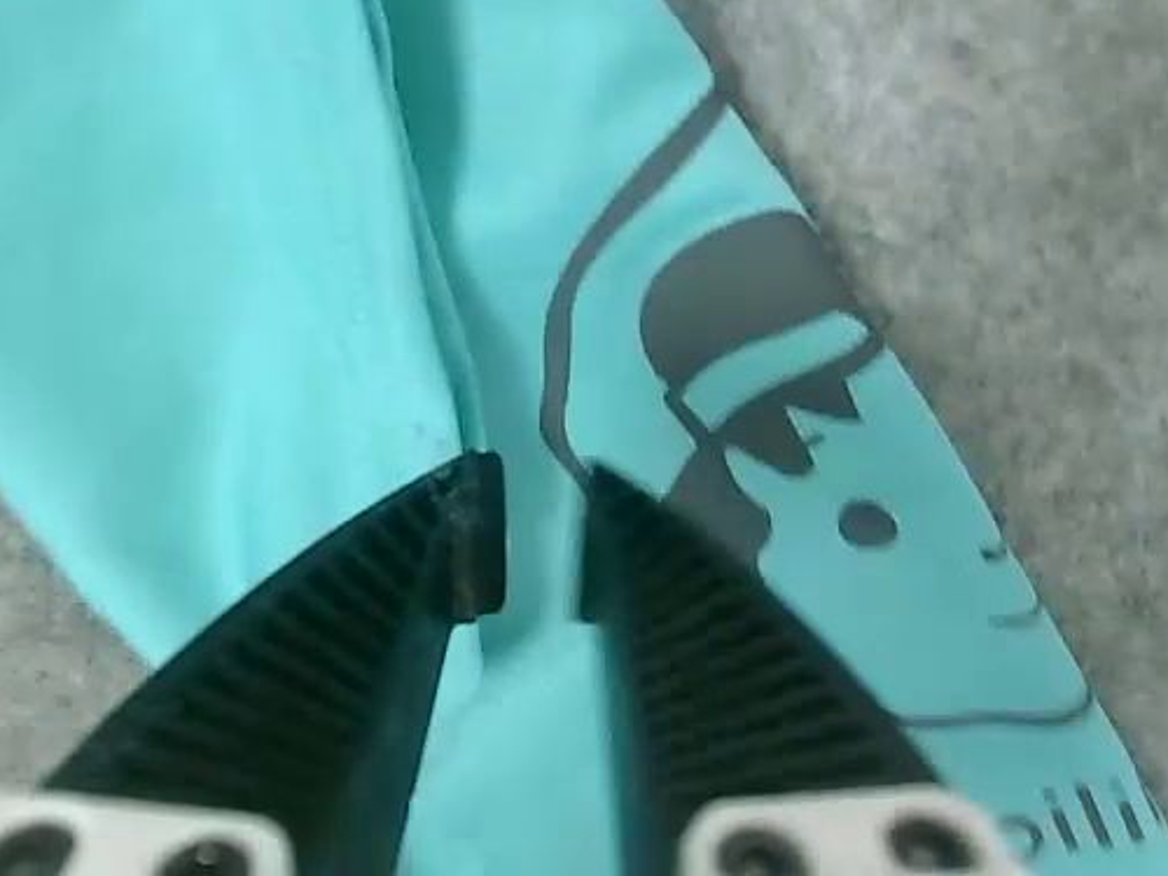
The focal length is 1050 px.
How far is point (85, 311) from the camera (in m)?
0.152
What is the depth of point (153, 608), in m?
0.163
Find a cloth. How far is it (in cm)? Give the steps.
Pixel: (197, 153)
Endpoints: (70, 576), (759, 153)
Size in the image = √((759 − 70)² + (576 − 153)²) = 808 px
Actual size ≈ 12.3 cm
Depth = focal length × actual size / size in the image = 1050 × 12.3 / 808 = 16.0 cm
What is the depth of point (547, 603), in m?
0.171
